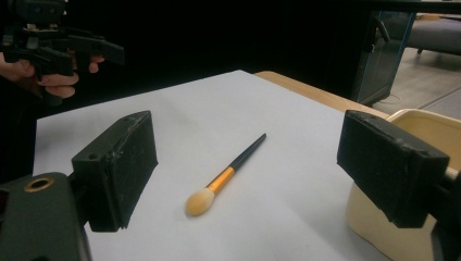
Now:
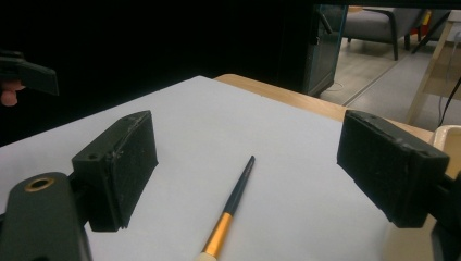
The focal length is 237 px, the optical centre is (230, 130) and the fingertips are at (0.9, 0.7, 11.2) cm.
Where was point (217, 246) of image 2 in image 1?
[218, 186]
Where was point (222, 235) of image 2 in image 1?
[224, 180]
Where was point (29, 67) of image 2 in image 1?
[109, 45]
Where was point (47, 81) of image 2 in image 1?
[118, 54]
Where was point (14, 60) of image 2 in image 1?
[100, 40]
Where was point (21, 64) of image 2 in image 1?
[103, 43]
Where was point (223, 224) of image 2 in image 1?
[226, 174]
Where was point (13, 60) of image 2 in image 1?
[99, 40]
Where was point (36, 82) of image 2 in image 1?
[111, 55]
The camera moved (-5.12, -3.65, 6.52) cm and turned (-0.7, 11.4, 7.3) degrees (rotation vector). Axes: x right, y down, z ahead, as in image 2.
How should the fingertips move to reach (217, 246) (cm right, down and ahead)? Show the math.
Match in image 1: (218, 186)
Lens distortion: small
Corrected for the turn = (218, 186) rotated by (0.7, -11.4, -7.3) degrees = (177, 189)
Shift in y = 189 - 246 = -57 px
Pixels from centre = 189 - 130 = 59 px
Depth = (focal length * move down - pixels from centre * move ahead) / shift = (237 * (-3.65) - 59 * 6.52) / (-57) = (-865.05 - 384.68) / (-57) = -1249.73 / (-57) = 21.9 cm
Right of the camera = (x - centre x) * depth / focal length = (217 - 230) * 21.9 / 237 = -1.2 cm
Down from the camera = (y - centre y) * depth / focal length = (246 - 130) * 21.9 / 237 = 10.7 cm
Offset = (right, down, depth) - fingertips = (-1.2, 10.7, 21.9) - (0.9, 0.7, 11.2) = (-2.1, 10.0, 10.7) cm
Between the fingers? no
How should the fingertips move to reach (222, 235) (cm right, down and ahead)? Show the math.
Match in image 1: (224, 180)
Lens distortion: small
Corrected for the turn = (224, 180) rotated by (0.7, -11.4, -7.3) degrees = (183, 181)
Shift in y = 181 - 235 = -54 px
Pixels from centre = 181 - 130 = 51 px
Depth = (focal length * move down - pixels from centre * move ahead) / shift = (237 * (-3.65) - 51 * 6.52) / (-54) = (-865.05 - 332.52) / (-54) = -1197.57 / (-54) = 22.2 cm
Right of the camera = (x - centre x) * depth / focal length = (222 - 230) * 22.2 / 237 = -0.7 cm
Down from the camera = (y - centre y) * depth / focal length = (235 - 130) * 22.2 / 237 = 9.8 cm
Offset = (right, down, depth) - fingertips = (-0.7, 9.8, 22.2) - (0.9, 0.7, 11.2) = (-1.6, 9.1, 11.0) cm
Between the fingers? no
